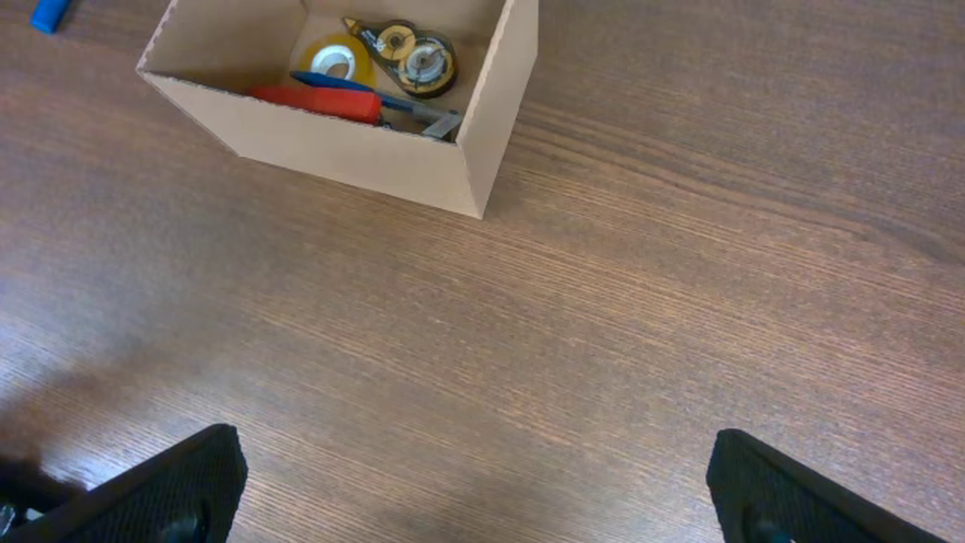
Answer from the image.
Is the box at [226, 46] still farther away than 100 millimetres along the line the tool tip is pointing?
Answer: yep
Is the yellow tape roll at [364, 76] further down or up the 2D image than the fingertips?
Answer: up
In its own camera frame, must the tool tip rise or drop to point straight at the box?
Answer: up
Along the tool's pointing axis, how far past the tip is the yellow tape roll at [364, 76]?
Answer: about 312 millimetres
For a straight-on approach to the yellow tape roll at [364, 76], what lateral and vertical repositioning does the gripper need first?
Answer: left: 86 millimetres / up: 52 millimetres
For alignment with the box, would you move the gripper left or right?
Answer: left
